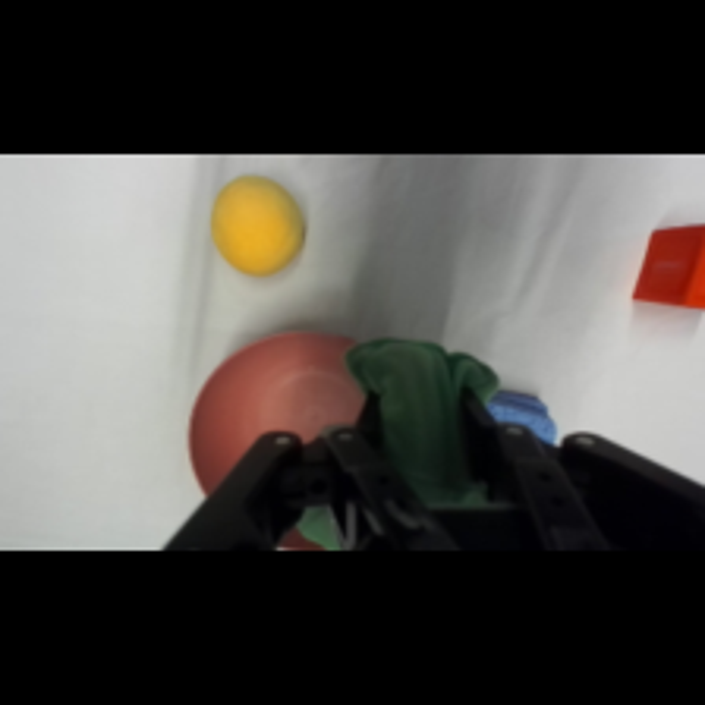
How much is the distance from the yellow ball at (256, 225) to the spot at pixel (590, 319) in cm? Reply in plain English. (Use absent if it's out of view.)
Answer: Roughly 28.0 centimeters in a straight line.
What's the z-distance of the spot at pixel (95, 445) from the camera in cm? Reply in plain English.
Answer: It's roughly 34.4 centimeters from the lens.
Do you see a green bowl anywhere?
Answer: no
